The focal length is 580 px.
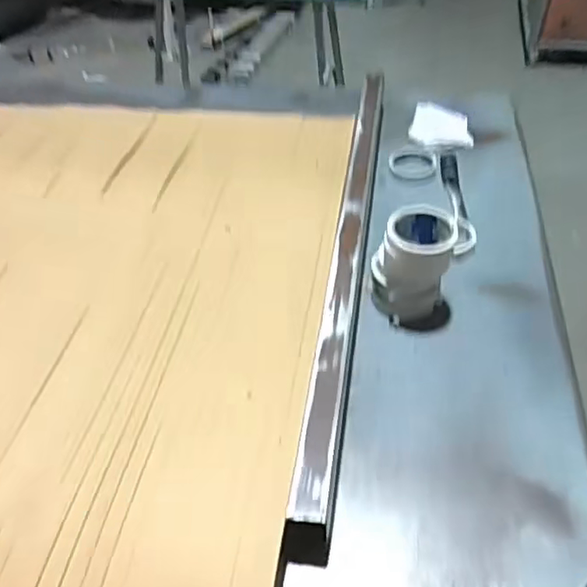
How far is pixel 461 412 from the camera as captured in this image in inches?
28.11

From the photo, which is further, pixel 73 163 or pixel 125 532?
pixel 73 163

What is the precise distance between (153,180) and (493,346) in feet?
1.996

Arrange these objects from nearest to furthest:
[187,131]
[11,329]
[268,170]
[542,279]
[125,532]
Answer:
[125,532]
[11,329]
[542,279]
[268,170]
[187,131]

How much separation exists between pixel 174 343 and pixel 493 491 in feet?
1.376

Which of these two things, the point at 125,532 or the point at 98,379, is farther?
the point at 98,379

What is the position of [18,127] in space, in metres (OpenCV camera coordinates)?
(-0.560, -0.338, 1.177)

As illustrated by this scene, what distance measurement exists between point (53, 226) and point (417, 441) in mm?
649

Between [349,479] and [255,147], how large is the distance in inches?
23.53

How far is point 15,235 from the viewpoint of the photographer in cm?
91.7

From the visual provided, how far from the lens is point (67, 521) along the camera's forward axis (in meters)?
0.582

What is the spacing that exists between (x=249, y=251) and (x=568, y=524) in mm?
524

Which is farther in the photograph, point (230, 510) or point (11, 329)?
point (11, 329)

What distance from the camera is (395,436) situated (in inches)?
27.54

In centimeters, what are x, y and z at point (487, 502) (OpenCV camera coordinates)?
(21.3, 22.9, 63.4)

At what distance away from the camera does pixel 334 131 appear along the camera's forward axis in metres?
1.042

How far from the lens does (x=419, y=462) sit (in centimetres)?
67.6

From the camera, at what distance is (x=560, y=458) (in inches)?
25.91

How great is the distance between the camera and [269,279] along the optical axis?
792 mm

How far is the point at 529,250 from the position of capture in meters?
0.905

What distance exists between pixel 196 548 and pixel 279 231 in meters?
0.453

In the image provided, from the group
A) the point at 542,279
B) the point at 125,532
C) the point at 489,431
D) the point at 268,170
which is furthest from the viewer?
the point at 268,170

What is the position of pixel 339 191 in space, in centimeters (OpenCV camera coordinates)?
(7.2, -16.2, 91.7)
